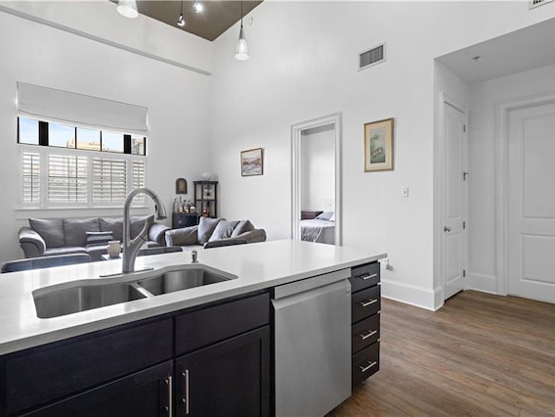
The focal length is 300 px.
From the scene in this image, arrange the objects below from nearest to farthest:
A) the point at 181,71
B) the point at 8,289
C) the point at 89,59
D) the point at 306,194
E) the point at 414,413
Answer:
the point at 8,289 < the point at 414,413 < the point at 89,59 < the point at 181,71 < the point at 306,194

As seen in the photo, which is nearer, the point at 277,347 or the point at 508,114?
the point at 277,347

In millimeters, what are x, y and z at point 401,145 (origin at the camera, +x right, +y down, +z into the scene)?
(1474, -754, 3645)

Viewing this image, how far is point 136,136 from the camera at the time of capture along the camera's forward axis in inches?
241

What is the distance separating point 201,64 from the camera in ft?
22.3

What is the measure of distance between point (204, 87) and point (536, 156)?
624cm

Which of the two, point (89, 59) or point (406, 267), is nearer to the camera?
point (406, 267)

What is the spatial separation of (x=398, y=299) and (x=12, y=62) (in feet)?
22.3

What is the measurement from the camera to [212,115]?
703 centimetres

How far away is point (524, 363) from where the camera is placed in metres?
2.29

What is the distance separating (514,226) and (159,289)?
419 centimetres

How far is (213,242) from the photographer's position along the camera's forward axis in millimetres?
3022

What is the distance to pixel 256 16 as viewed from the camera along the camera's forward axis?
5663 mm

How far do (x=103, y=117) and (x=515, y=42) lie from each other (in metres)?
6.18

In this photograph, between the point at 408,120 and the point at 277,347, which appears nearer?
the point at 277,347

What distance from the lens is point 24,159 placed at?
4873mm

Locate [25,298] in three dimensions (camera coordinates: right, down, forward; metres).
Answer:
(-0.92, 0.33, 1.07)

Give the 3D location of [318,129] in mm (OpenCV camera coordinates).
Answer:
(1007, -1974, 7582)

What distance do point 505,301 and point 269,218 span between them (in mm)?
3539

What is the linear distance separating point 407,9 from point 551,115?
2.04m

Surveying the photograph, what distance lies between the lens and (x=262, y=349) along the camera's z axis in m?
1.33

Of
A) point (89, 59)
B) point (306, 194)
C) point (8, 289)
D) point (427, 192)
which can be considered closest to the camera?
point (8, 289)

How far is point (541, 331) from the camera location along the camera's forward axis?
2819 millimetres
